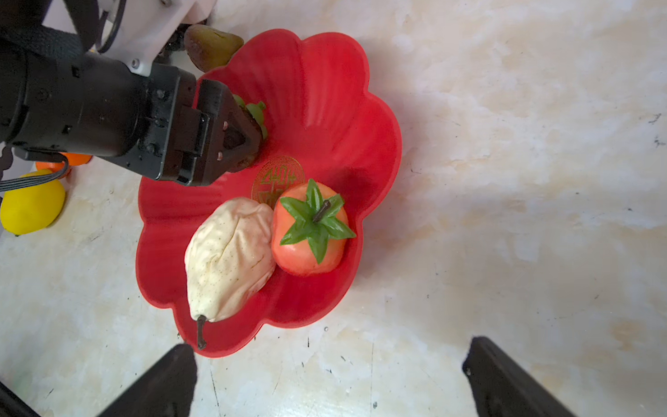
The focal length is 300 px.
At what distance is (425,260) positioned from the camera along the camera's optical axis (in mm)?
216

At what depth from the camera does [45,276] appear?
42.5 cm

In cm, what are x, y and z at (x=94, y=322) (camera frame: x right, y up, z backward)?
(-27.3, -12.0, -35.4)

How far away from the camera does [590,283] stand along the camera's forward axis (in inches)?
6.88

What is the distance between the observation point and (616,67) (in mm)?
194

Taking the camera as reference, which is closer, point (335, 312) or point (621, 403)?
point (621, 403)

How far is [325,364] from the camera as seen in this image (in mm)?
228

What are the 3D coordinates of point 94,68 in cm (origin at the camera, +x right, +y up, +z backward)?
(-13.4, 7.3, -16.4)

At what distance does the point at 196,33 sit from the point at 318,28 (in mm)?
144

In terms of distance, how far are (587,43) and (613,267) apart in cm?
14.2

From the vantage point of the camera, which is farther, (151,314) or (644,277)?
(151,314)

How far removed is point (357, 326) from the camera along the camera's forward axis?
0.225 m

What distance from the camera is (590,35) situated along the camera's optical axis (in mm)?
204

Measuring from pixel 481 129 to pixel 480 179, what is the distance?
36 millimetres

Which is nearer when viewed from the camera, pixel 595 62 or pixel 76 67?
pixel 76 67

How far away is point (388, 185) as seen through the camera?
0.186m

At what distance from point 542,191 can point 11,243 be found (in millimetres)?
730

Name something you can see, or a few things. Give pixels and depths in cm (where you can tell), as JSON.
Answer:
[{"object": "cream pear", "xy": [229, 258], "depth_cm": 21.1}, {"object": "red strawberry", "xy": [257, 113]}]
